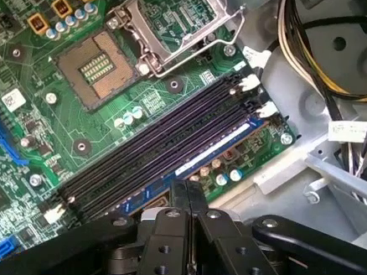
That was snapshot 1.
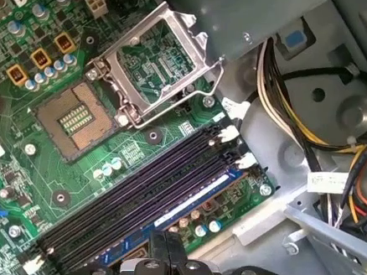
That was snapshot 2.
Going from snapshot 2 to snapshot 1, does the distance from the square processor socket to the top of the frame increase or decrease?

decrease

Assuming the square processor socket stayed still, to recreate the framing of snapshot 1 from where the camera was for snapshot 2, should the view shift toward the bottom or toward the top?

toward the bottom

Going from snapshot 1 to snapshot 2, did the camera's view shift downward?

no

